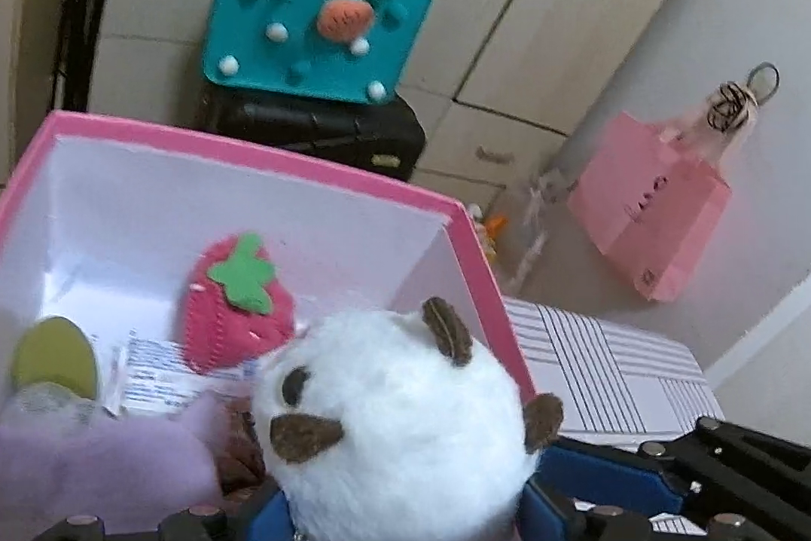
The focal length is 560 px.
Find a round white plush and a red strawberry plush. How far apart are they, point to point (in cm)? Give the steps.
Round white plush: at (430, 467), depth: about 11.9 cm
Red strawberry plush: at (237, 314), depth: about 23.9 cm
Difference across the image: about 8.8 cm
Depth difference = 23.9 - 11.9 = 12.0 cm
Straight-line distance = sqrt(difference across the image^2 + depth difference^2) = sqrt(8.8^2 + 12.0^2) = 14.9 cm
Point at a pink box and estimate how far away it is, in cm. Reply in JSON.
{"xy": [103, 219], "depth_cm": 23.3}
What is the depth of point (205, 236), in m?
0.255
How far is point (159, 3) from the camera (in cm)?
68.6
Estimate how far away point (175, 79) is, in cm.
80.7
